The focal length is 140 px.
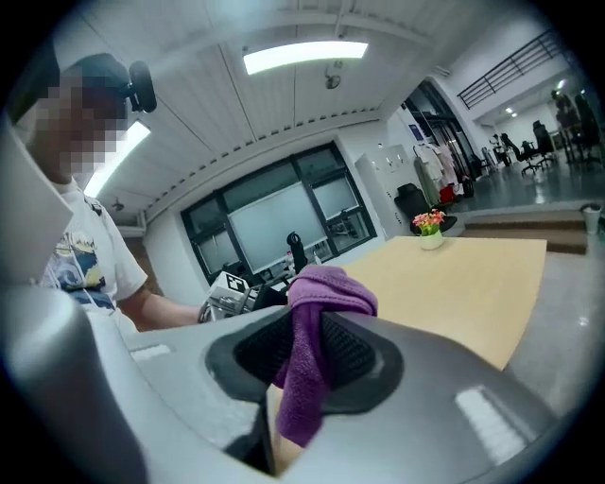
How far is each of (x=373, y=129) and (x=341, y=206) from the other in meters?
1.754

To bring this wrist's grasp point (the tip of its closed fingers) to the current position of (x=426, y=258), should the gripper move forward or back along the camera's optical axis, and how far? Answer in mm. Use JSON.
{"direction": "forward", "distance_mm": 454}

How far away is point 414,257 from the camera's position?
629 millimetres

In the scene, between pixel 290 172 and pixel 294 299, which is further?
pixel 290 172

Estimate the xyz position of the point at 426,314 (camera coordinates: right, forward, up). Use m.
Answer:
(0.338, 0.312, -0.209)

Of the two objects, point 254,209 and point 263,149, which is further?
point 254,209

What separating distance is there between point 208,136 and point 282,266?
234.4cm

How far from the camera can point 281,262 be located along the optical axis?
256.5 centimetres

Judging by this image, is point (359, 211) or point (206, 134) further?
point (359, 211)

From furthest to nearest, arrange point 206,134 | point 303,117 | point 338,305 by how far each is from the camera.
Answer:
1. point 303,117
2. point 206,134
3. point 338,305

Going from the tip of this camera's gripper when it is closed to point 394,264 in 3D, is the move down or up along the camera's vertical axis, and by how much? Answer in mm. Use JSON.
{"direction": "down", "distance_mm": 70}

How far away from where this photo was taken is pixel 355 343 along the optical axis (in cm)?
6.5

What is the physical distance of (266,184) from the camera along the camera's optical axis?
2.544 meters

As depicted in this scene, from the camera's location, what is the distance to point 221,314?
217mm

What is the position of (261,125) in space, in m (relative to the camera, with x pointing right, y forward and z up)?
(-0.686, 1.744, 1.712)

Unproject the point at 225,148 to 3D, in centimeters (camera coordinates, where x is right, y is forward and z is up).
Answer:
(-129.3, 186.0, 144.6)

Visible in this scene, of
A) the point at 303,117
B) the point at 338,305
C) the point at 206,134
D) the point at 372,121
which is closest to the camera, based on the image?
the point at 338,305

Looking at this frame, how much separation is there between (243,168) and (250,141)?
49.0cm

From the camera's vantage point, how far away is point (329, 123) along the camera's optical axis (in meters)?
2.165

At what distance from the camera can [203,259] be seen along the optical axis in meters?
2.432

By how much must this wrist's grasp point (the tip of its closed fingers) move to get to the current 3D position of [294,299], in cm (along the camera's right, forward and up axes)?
(-0.2, -1.1, 1.2)

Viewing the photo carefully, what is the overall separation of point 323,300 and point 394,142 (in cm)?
353.6

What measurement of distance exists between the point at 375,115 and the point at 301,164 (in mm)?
1924

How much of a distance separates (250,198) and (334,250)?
5.992 ft

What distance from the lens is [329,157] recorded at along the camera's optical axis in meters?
2.627

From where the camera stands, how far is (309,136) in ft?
7.196

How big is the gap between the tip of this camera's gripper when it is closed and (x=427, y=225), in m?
0.750
